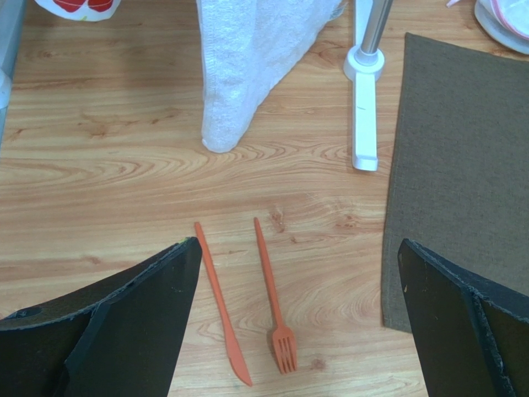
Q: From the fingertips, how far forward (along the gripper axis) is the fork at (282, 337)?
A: 0.052 m.
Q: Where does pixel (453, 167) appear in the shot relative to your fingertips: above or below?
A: Above.
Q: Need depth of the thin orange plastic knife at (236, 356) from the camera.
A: 0.377 m.
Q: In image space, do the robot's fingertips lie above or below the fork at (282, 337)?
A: Above.
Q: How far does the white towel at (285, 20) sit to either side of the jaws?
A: Left by 0.020 m.
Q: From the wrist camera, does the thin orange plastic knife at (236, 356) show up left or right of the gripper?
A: Left.
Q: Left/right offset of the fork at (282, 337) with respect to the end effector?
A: Left by 0.019 m.
